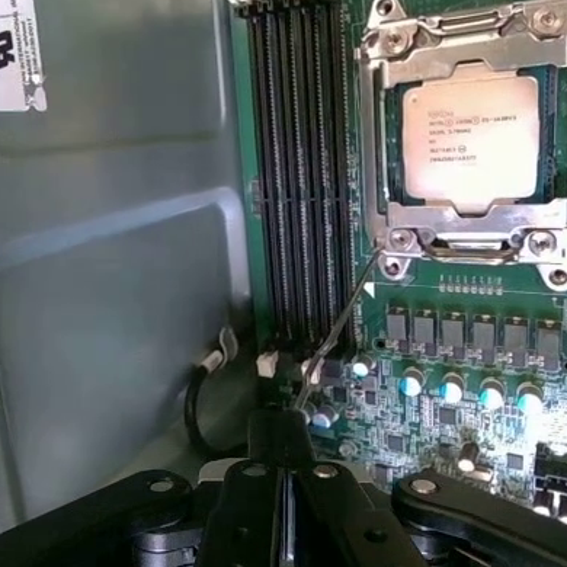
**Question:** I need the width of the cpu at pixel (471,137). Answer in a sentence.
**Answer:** It measures about 4.3 centimeters.

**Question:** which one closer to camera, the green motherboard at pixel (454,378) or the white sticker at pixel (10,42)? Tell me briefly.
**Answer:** Closer: the white sticker

